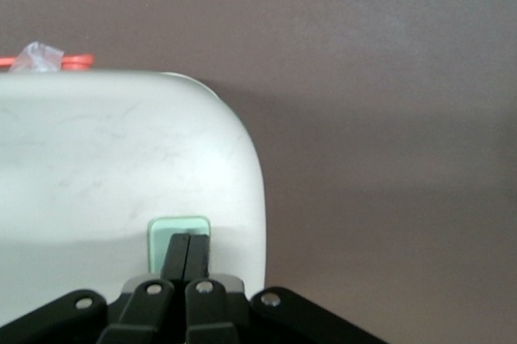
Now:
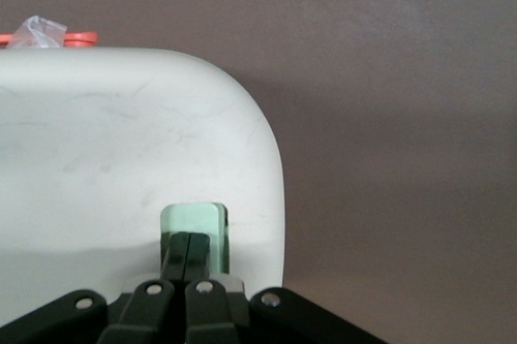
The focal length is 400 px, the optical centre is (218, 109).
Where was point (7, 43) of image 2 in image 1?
[10, 67]
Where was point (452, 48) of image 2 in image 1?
[440, 61]
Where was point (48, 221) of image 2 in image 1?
[45, 231]
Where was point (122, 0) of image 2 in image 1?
[121, 17]
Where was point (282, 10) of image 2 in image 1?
[275, 26]
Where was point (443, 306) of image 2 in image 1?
[433, 313]
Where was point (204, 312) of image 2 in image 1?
on the gripper
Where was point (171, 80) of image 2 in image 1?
[157, 102]
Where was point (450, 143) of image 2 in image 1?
[439, 153]
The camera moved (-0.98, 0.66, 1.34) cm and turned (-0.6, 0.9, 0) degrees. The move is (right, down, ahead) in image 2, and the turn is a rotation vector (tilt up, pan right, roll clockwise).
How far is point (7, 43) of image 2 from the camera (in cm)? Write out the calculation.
Match in image 1: (10, 67)
Lens distortion: small
Corrected for the turn = (10, 67) rotated by (0.6, -0.9, 0) degrees = (2, 62)
Shift in y = 62 - 43 = 19 px
Pixels from centre = 62 - 109 = -47 px
Depth = (focal length * move down - pixels from centre * move ahead) / shift = (400 * 0.66 - (-47) * 1.34) / 19 = (264 - (-62.98)) / 19 = 326.98 / 19 = 17.2 cm
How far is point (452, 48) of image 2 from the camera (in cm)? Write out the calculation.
Match in image 1: (440, 61)
Lens distortion: small
Corrected for the turn = (440, 61) rotated by (0.6, -0.9, 0) degrees = (432, 57)
Shift in x = 432 - 452 = -20 px
Pixels from centre = 432 - 218 = 214 px
Depth = (focal length * move right - pixels from centre * move ahead) / shift = (400 * (-0.98) - 214 * 1.34) / (-20) = (-392 - 286.76) / (-20) = -678.76 / (-20) = 33.9 cm
